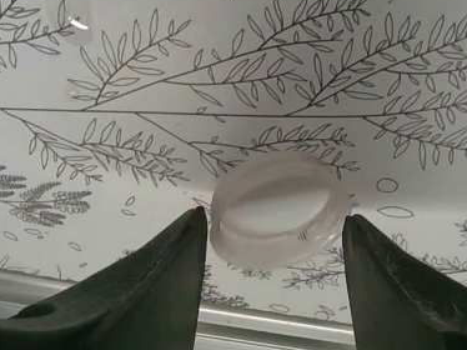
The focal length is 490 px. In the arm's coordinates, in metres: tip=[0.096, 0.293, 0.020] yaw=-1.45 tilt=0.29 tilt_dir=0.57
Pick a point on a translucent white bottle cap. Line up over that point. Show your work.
Translucent white bottle cap: pixel (281, 208)
Spot straight below the gripper: (278, 200)
Error right in the image ≈ 0.002 m
Error up in the image ≈ -0.003 m
Image right, in the arm's axes = (cos(yaw), sin(yaw)) = (cos(-1.45), sin(-1.45)) = (0.121, -0.993)
Image up, in the arm's axes = (-sin(yaw), cos(yaw)) = (0.993, 0.121)
Move = error right * image right + error up * image up = 0.002 * (0.121, -0.993) + (-0.003) * (0.993, 0.121) = (-0.003, -0.002) m
Goal = tip + move = (0.096, 0.293) + (-0.003, -0.002) = (0.093, 0.291) m
Length of the move = sqrt((-0.003)^2 + (-0.002)^2) = 0.004 m
Lined up before the move (within 0.02 m)? 0.004 < 0.02, so yes
